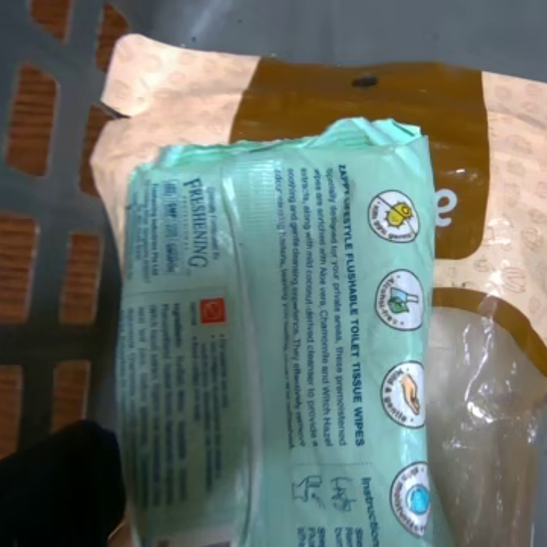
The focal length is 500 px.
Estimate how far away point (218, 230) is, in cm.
10.7
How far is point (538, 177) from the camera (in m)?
0.134
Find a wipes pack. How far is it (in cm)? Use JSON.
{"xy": [278, 286], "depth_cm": 10.4}
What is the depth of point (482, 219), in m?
0.126
